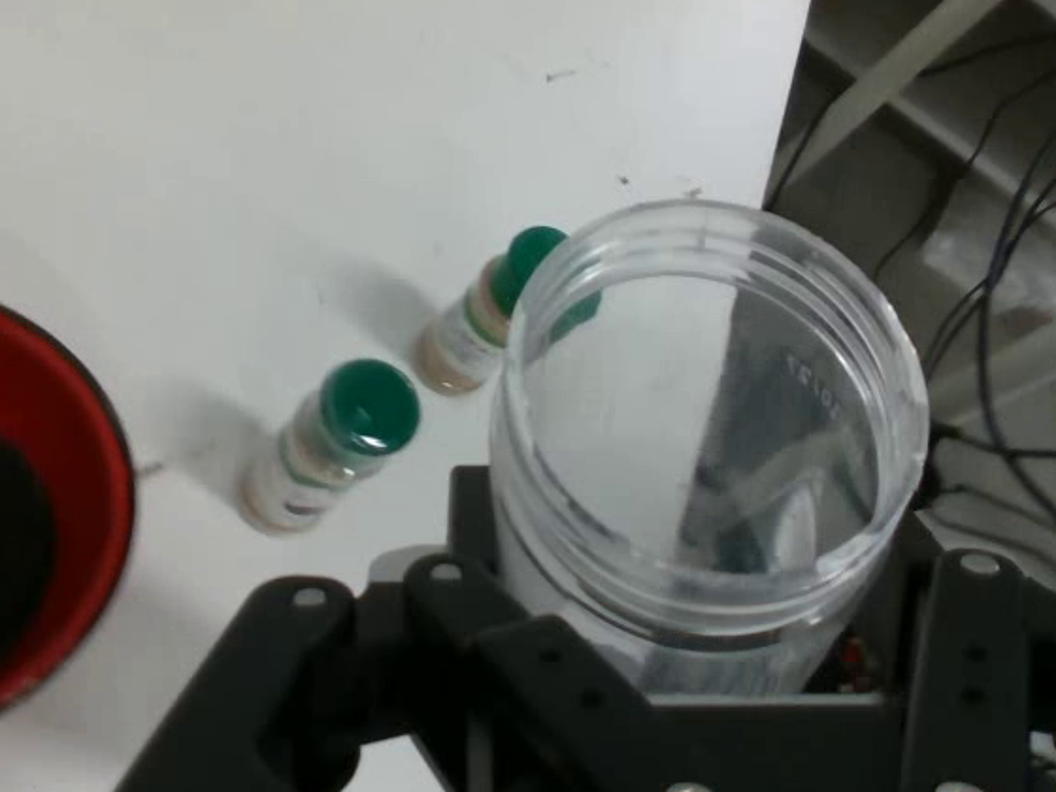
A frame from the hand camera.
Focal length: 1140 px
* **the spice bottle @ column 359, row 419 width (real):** 3.3 cm.
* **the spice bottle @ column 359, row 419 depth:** 38.9 cm.
